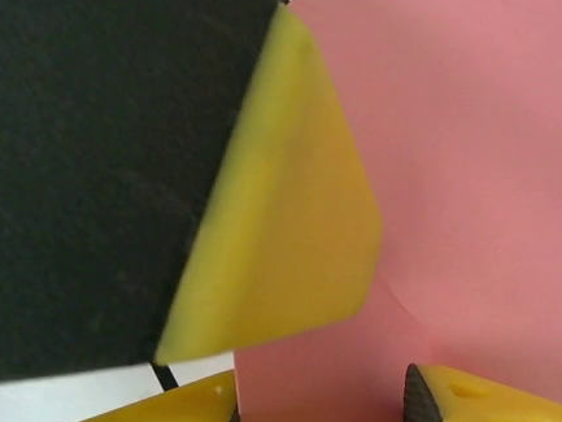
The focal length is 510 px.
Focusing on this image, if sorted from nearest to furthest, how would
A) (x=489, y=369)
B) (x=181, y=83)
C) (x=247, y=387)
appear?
(x=181, y=83) < (x=247, y=387) < (x=489, y=369)

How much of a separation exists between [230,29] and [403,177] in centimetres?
8.9

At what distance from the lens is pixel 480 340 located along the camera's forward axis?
0.367ft

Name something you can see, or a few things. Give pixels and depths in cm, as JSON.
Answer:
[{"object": "paper", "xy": [493, 186], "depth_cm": 12.5}]

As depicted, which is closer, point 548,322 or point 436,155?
point 548,322

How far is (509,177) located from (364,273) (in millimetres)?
72

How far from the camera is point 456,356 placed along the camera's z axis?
112mm

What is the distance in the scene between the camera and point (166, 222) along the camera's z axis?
45 mm

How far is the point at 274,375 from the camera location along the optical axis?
0.087m

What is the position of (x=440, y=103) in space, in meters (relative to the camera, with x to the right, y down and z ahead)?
(0.044, -0.029, 0.136)

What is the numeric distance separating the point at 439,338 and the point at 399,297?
0.013 metres

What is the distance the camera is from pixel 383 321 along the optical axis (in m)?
0.110

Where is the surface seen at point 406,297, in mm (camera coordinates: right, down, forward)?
(29, 20, 118)

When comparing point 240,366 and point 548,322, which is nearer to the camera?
point 240,366

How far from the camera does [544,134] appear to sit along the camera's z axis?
129 millimetres

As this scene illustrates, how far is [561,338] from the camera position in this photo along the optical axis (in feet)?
0.356

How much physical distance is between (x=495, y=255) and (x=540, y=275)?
0.011 meters

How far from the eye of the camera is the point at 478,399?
0.073 meters
